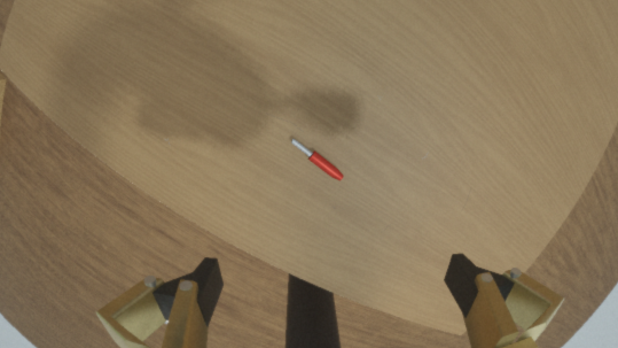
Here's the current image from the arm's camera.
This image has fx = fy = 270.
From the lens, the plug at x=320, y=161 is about 7.8 in away.
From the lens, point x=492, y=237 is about 9.4 in away.
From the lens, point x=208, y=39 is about 6.8 in away.
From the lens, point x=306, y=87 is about 7.3 in away.
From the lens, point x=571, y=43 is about 6.5 in away.
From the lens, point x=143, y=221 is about 42.4 in away.
